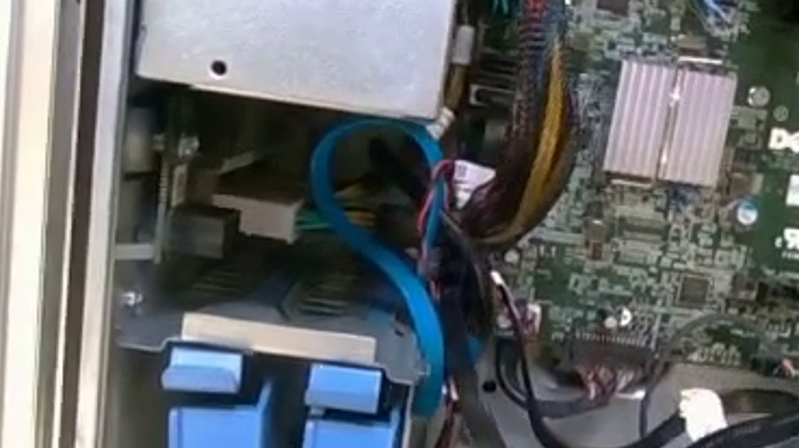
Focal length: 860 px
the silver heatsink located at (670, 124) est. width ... 4.2 cm
